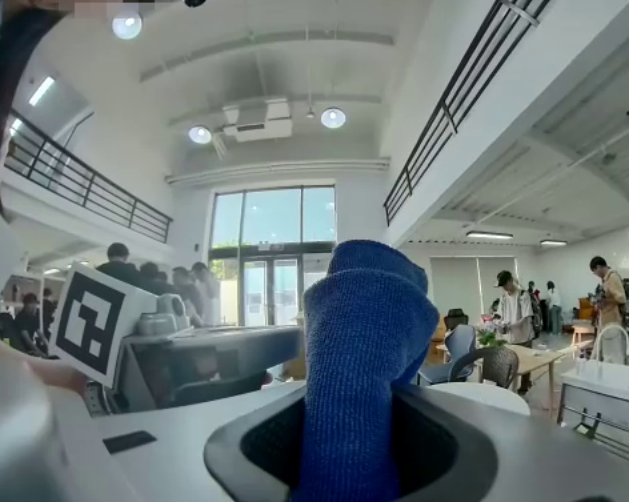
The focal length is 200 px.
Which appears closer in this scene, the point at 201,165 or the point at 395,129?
the point at 395,129

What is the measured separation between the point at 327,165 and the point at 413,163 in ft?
8.40

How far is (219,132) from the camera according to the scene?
458.8 centimetres

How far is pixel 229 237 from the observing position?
5548 mm

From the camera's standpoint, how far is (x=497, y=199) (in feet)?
7.78

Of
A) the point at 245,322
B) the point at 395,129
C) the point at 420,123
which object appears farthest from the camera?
the point at 245,322

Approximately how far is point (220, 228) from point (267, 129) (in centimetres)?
286.7

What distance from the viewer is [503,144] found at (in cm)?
118.3

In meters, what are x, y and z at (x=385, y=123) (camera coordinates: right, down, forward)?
(1.520, -3.027, 4.163)

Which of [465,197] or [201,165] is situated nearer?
[465,197]

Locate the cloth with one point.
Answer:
(360, 388)

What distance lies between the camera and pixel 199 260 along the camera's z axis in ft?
16.89

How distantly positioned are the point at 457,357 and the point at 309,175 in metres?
5.32

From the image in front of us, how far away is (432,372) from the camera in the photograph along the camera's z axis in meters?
1.38

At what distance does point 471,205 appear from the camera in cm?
272.3

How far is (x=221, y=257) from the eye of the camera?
5402mm

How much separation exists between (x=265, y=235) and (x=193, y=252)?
200.4 cm

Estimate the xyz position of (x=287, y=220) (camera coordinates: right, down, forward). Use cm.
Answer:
(-74.3, -83.0, 553.1)
